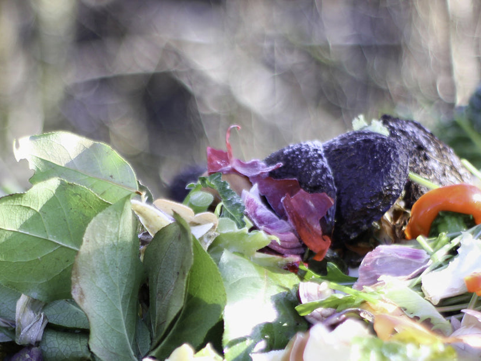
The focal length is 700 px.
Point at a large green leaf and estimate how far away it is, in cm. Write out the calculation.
Location: (77, 163)
Endpoints: (16, 143), (136, 182)
Size in pixels = √((136 − 16)² + (182 − 143)²) = 126 px
Actual size ≈ 7.5 cm
Depth = focal length × actual size / size in pixels = 700 × 7.5 / 126 = 41.7 cm
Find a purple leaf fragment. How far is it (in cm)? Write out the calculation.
Location: (282, 201)
Endpoints: (209, 147), (327, 249)
Size in pixels = √((327 − 209)² + (249 − 147)²) = 156 px
Actual size ≈ 9.6 cm
Depth = focal length × actual size / size in pixels = 700 × 9.6 / 156 = 43.1 cm
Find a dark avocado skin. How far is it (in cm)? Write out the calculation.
Location: (364, 179)
Endpoints: (344, 242), (374, 133)
Size in pixels = √((374 − 344)² + (242 − 133)²) = 113 px
Actual size ≈ 7.2 cm
Depth = focal length × actual size / size in pixels = 700 × 7.2 / 113 = 44.6 cm
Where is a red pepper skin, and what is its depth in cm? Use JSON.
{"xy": [449, 204], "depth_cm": 44.1}
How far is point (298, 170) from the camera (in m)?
0.455
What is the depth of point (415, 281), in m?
0.396
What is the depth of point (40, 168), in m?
0.409
